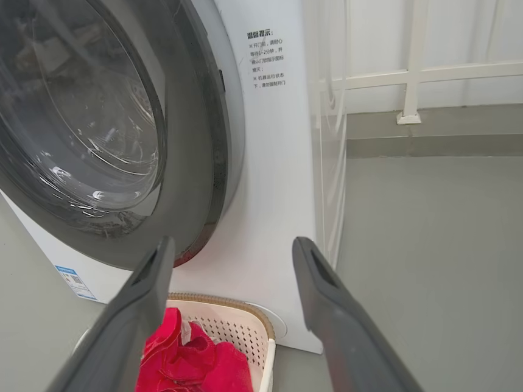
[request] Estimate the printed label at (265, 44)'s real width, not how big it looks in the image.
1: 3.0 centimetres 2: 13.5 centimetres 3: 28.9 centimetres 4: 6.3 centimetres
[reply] 1
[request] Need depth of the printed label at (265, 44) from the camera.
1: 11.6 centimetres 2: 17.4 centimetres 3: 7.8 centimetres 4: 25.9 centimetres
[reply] 4
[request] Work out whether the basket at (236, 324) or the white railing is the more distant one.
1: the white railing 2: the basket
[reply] 1
